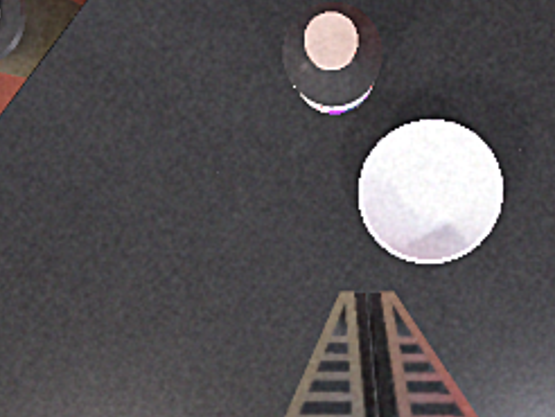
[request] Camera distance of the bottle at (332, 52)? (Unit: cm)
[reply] Roughly 38.1 cm.
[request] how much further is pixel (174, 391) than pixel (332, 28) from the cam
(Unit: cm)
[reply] Roughly 23.0 cm.
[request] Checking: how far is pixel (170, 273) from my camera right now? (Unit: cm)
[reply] Roughly 59.9 cm.
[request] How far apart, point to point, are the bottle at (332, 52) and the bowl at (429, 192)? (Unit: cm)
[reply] Roughly 22.3 cm.
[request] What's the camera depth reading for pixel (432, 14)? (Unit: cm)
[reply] Roughly 55.6 cm.
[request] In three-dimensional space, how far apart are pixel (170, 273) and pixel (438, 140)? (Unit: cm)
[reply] Roughly 26.1 cm.
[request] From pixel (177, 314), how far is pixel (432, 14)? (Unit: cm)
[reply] Roughly 33.9 cm.
